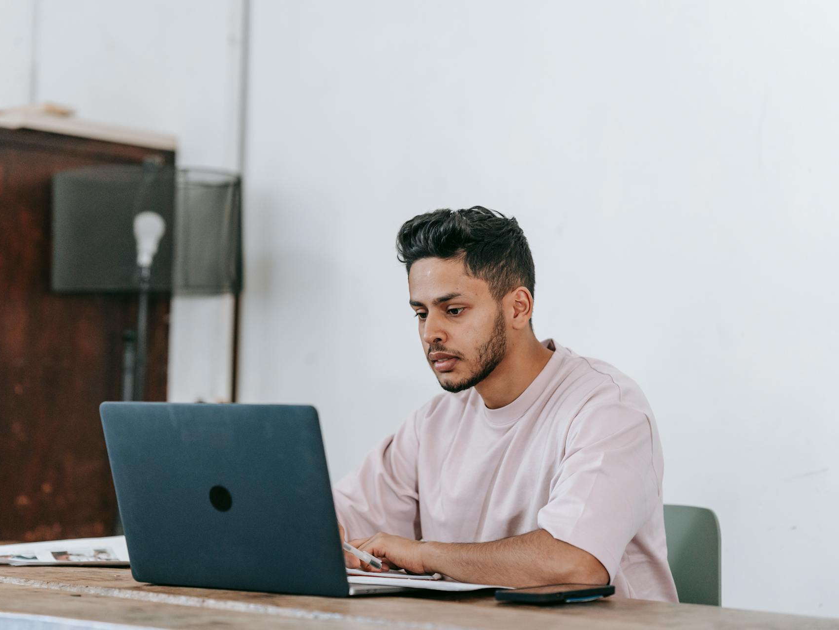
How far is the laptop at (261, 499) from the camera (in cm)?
233.1
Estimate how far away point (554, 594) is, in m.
2.290
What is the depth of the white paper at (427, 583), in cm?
236.3
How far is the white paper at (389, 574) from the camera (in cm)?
255.7
